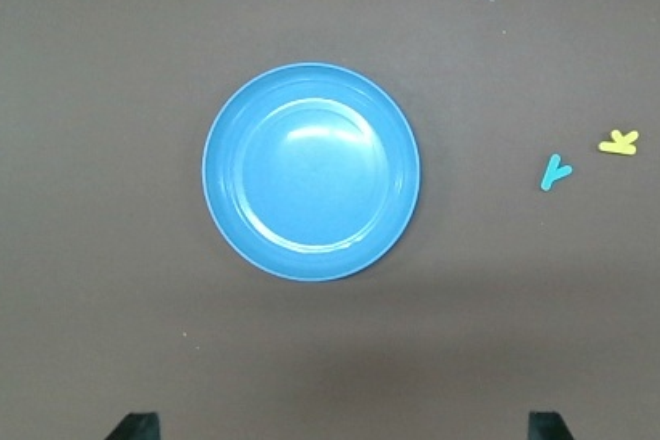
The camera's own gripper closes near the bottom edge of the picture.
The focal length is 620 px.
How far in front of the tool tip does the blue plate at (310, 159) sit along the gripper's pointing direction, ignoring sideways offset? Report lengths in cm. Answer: about 42.2 cm
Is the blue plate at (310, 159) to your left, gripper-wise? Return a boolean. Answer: true
